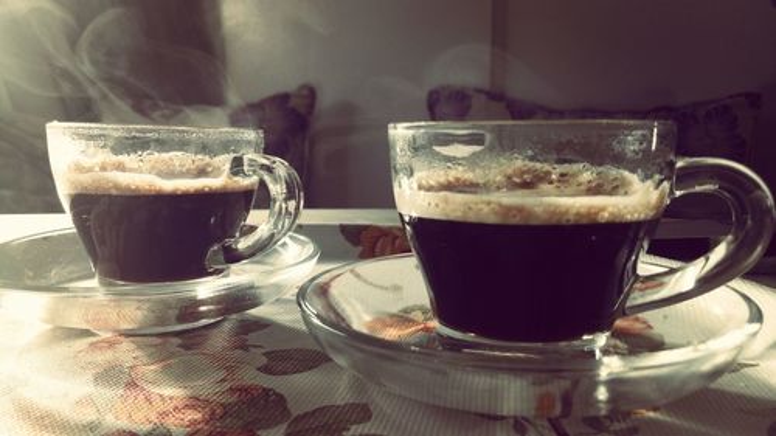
- Figure out the length of the clear glass cup with handle @ (168, 199).
- 0.082m
- What is the longest dimension of the glass rim @ (537, 124)?
- 0.079m
- How long is the saucer rim @ (534, 360) from one end to the other?
- 0.102m
- Distance from the glass saucer @ (520, 380) to the clear glass cup with handle @ (168, 199)?
- 0.153m
